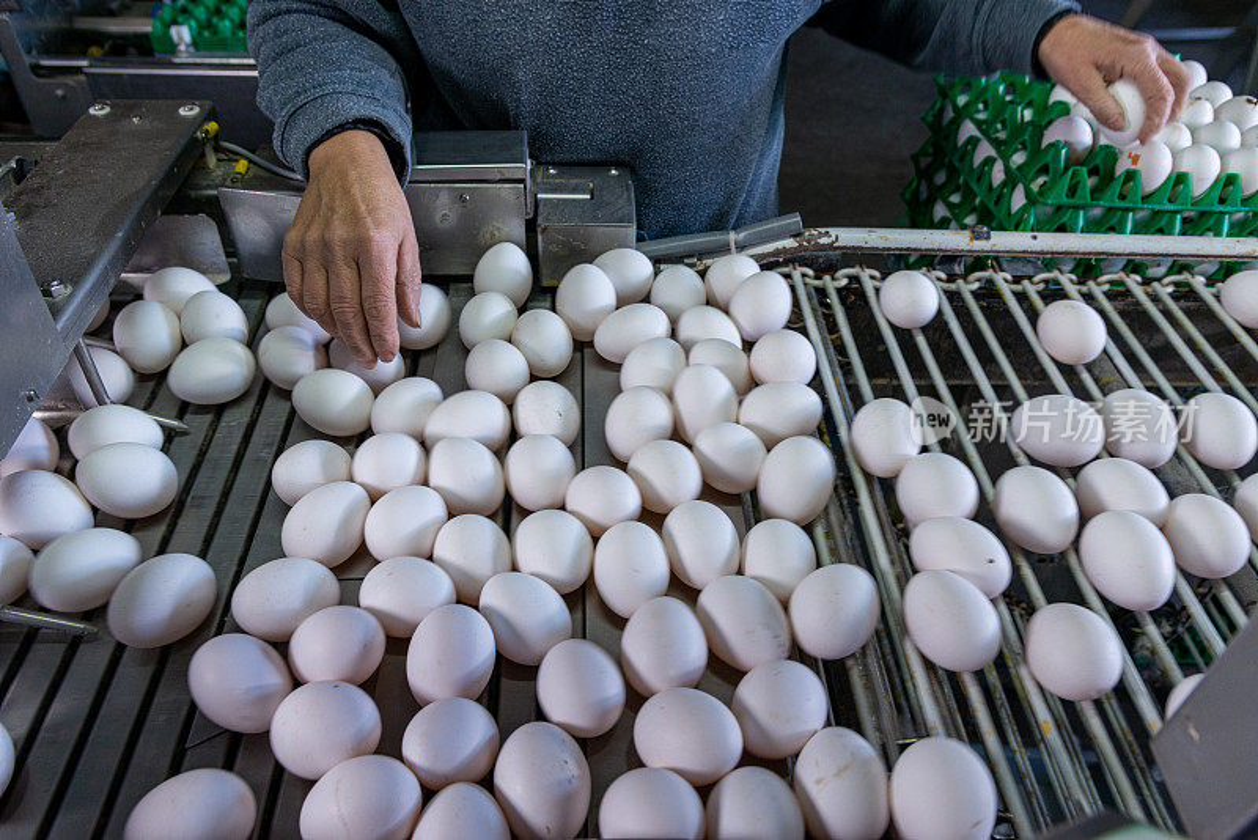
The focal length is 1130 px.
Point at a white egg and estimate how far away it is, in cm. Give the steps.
Location: (282, 596)
Edge pixels: (231, 617), (334, 574)
Span in the image = √((334 − 231)² + (617 − 574)²) = 112 px
Physical span ≈ 5.6 cm
Distance = focal length × physical span ÷ span in the image = 1130 × 5.6 ÷ 112 = 56.5 cm
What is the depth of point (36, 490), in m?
0.604
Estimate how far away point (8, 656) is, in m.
0.564
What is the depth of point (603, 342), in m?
0.721
